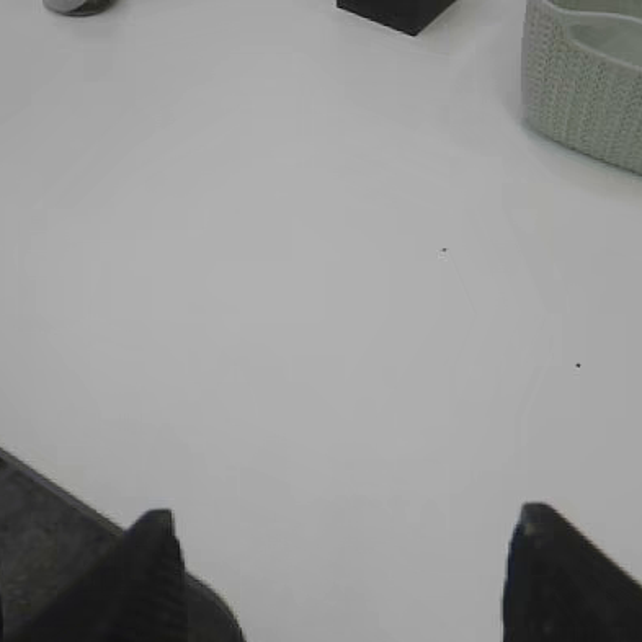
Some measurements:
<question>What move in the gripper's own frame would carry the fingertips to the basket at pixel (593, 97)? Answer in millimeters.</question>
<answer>157 to the right, 19 up, 391 forward</answer>
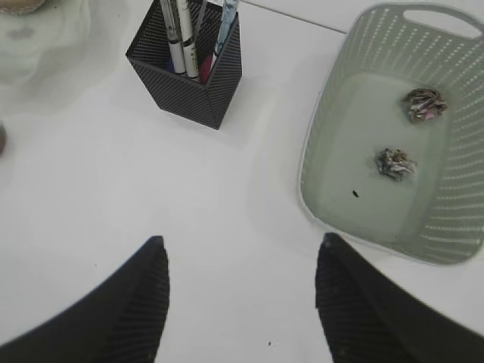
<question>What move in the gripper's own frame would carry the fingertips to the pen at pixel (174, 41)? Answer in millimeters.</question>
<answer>53 to the left, 39 up, 246 forward</answer>
